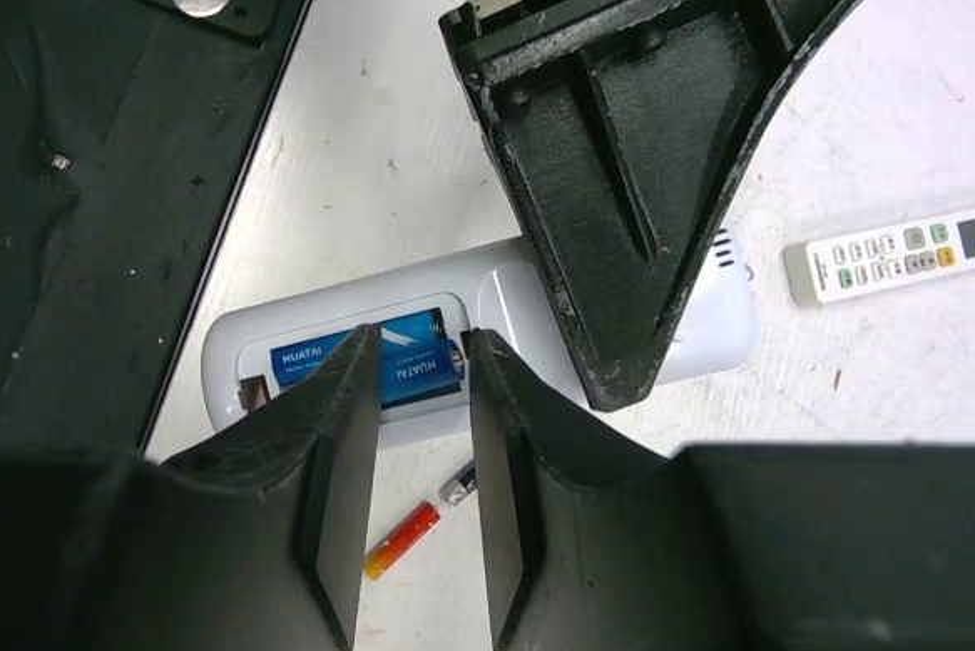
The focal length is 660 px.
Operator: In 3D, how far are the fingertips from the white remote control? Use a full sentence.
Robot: The separation between the fingertips and the white remote control measures 311 millimetres.
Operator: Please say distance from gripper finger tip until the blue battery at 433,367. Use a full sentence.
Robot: The distance separating the blue battery at 433,367 from the fingertips is 13 millimetres.
